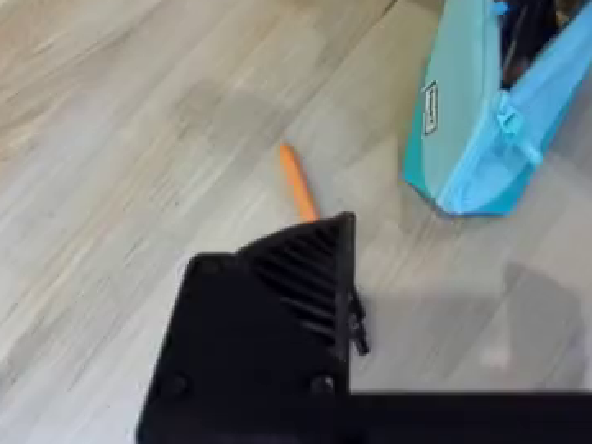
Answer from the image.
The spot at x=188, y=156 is 0.000 m above the table.
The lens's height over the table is 0.387 m.
